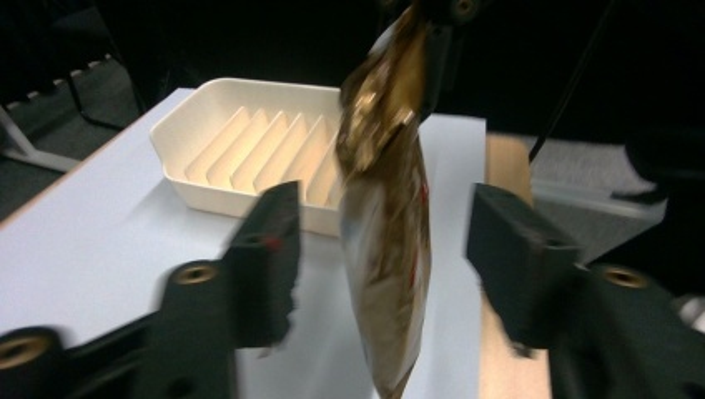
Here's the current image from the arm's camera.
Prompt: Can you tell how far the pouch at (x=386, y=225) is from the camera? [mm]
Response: around 112 mm

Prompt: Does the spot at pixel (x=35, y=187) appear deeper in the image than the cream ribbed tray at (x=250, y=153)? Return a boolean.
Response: true

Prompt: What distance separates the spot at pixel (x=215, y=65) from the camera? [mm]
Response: around 1151 mm

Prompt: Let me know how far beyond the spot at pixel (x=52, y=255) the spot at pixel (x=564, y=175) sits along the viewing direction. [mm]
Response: around 1010 mm

